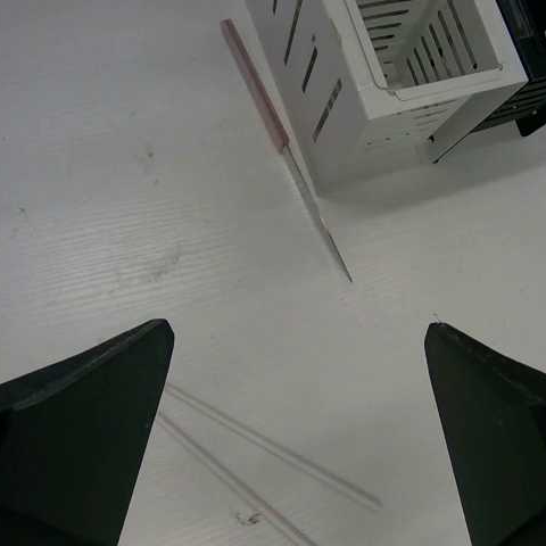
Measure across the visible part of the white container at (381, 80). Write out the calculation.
True span ≈ 16.6 cm
Edges: (282, 93), (512, 44)
Span in pixels = √((512 - 282)² + (93 - 44)²) = 235 px
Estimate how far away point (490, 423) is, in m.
0.097
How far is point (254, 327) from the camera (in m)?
0.331
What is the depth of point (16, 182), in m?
0.309
